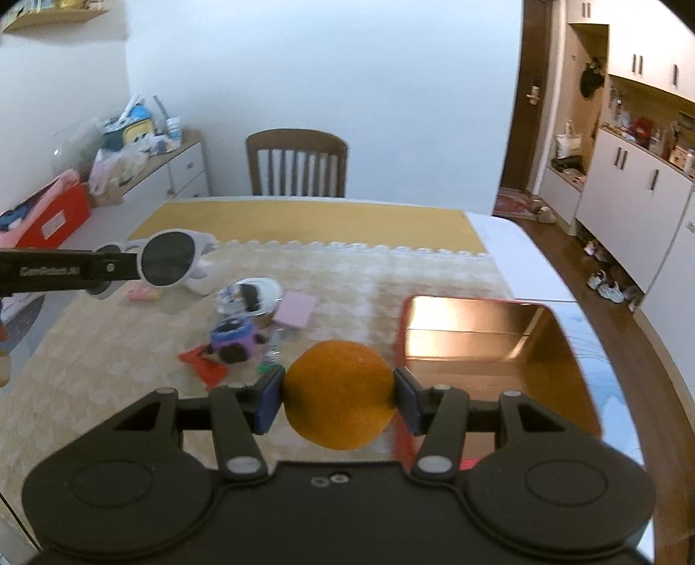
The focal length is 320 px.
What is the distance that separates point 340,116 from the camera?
3.629 ft

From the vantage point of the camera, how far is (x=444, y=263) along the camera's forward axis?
48.1cm

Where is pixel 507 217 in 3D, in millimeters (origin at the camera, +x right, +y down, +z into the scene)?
(1349, -648, 2322)

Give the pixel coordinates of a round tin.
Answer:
(250, 295)

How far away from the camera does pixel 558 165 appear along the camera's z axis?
226.2cm

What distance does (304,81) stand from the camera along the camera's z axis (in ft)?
3.321

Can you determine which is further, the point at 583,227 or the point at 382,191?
the point at 583,227

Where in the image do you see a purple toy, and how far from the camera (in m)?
(233, 341), 0.305 m

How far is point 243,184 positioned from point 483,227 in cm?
106.3

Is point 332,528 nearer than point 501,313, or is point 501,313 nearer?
point 332,528

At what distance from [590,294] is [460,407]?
2.171 metres

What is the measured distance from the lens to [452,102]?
103.8 cm

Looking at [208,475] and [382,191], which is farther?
[382,191]

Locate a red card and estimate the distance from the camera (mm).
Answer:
(204, 367), 307 mm

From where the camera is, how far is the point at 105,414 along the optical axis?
0.264 meters

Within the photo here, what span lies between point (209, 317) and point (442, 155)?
3.812 ft

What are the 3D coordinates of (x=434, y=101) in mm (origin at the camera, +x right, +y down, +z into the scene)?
(360, -754, 1044)

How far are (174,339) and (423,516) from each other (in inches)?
14.94

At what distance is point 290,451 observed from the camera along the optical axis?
260 millimetres

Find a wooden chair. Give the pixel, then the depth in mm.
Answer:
(298, 163), 1206 mm

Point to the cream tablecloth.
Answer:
[369, 278]

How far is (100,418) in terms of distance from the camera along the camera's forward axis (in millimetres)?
259
